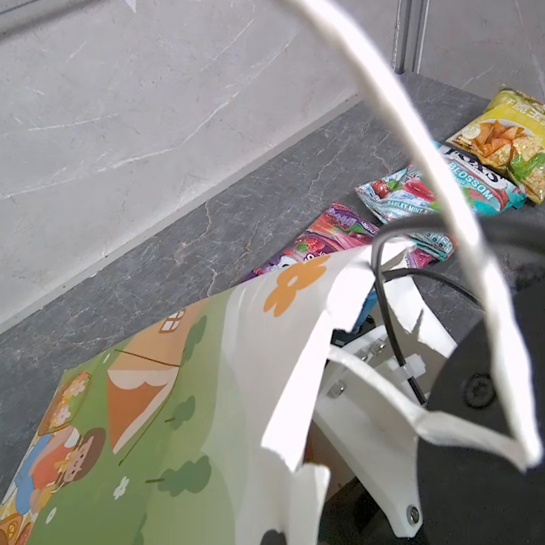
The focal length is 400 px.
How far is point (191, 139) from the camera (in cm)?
50.6
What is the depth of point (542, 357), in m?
0.07
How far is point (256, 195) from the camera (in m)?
0.52
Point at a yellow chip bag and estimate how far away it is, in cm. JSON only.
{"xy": [519, 136], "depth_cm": 46.5}
